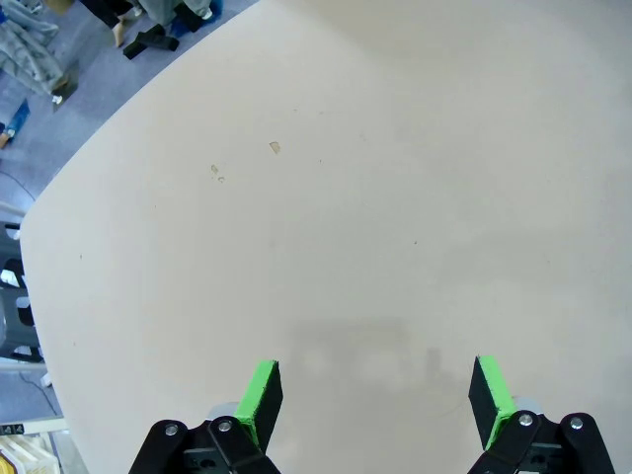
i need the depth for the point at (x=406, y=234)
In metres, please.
about 0.244 m
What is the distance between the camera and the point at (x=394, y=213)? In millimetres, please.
about 248 mm
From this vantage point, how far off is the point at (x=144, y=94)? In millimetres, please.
about 348 mm
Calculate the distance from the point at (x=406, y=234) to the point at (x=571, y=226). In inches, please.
about 4.9 in
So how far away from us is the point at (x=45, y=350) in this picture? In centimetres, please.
about 32.8 cm
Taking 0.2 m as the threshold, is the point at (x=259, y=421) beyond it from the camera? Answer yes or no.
no
